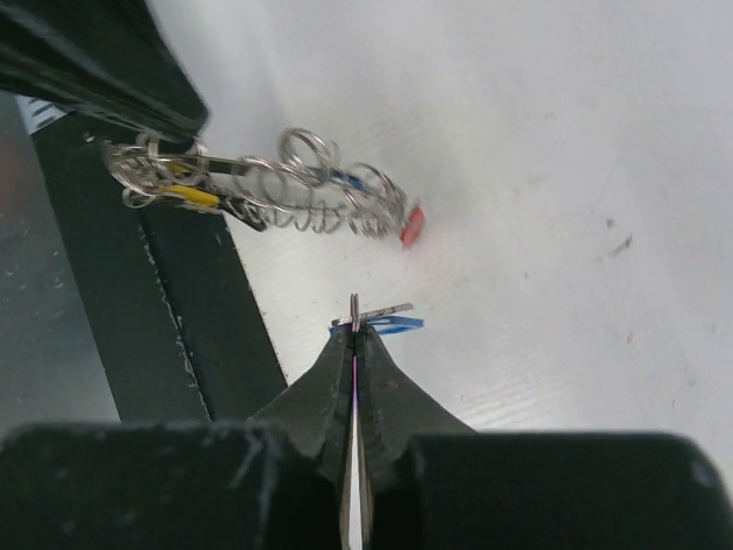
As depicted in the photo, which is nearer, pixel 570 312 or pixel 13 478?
pixel 13 478

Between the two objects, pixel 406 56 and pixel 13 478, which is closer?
pixel 13 478

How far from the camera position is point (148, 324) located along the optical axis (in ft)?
1.186

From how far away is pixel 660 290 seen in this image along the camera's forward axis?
30.5cm

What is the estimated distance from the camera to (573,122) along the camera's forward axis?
1.051ft

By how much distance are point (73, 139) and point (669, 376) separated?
1.464 feet

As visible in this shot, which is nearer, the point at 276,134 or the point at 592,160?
the point at 592,160

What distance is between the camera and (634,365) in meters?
0.305

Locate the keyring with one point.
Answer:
(261,187)

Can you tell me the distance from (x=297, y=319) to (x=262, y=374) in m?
0.045

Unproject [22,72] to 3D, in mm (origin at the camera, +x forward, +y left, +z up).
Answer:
(140, 97, 57)

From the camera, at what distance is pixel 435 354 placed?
32.6 centimetres

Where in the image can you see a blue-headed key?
(383, 324)

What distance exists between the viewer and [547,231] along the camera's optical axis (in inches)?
12.55

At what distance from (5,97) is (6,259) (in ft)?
0.427

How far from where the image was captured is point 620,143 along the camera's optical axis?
31.5 cm

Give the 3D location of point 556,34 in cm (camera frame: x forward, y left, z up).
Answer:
(32.6, -12.3, 15.6)

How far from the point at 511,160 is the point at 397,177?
0.242 feet

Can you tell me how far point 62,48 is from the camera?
0.454 ft
